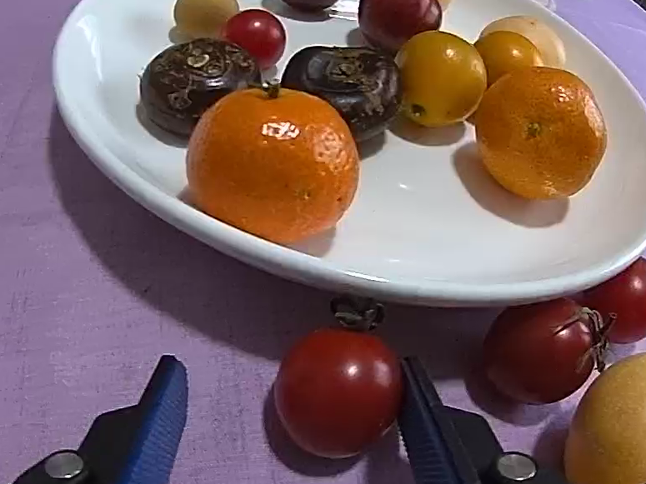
Operator: If crop_x is updated from the yellow fruit near (x=637, y=425)'s center x to the red tomato near (x=338, y=391)'s center x, does the crop move toward the right or left?
Robot: Left.
Operator: Rotate the picture 90 degrees clockwise. Does the red tomato near (x=338, y=391) end up above or below the yellow fruit near (x=637, y=425)?
Robot: Above.
Operator: After a left-right mirror of this image, would the part of the white oval plate near (x=499, y=246) sit in the right or left half?
Robot: Left.
